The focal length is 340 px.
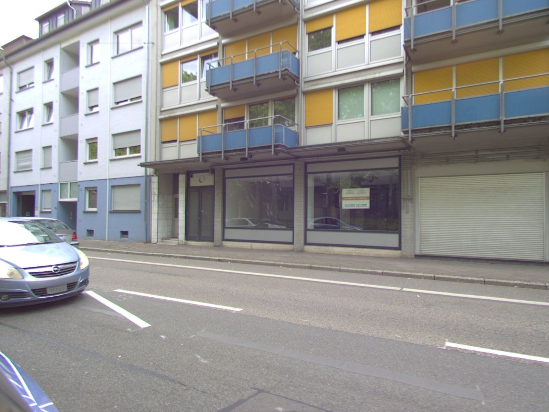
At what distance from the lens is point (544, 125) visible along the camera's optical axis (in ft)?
27.0

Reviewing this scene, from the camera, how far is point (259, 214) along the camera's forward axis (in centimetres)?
1747

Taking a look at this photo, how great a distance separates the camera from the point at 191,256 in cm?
1296

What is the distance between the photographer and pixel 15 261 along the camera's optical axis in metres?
5.66

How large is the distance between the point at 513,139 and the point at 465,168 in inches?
56.2

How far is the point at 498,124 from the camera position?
28.1ft

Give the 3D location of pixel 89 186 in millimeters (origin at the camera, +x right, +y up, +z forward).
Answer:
(-10603, 1090, 20150)

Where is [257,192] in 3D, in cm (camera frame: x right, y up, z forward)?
(-84, 68, 1733)

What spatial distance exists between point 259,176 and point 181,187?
4.32m

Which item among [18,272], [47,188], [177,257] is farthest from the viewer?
[47,188]

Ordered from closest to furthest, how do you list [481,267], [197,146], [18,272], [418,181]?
[18,272], [481,267], [418,181], [197,146]

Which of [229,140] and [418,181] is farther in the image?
[229,140]

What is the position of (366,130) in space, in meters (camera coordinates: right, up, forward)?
(3.22, 2.57, 11.83)

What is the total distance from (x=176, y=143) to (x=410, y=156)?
12.1 m

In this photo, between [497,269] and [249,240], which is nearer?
[497,269]

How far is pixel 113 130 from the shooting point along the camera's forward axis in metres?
19.1

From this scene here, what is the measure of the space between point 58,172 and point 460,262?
2275 centimetres

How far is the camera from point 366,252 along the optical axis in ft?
38.3

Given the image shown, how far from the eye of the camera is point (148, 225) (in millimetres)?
17319

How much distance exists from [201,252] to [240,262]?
2.83 metres

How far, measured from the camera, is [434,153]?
10505 millimetres

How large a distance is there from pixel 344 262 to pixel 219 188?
6.82 m

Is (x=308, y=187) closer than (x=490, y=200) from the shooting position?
No
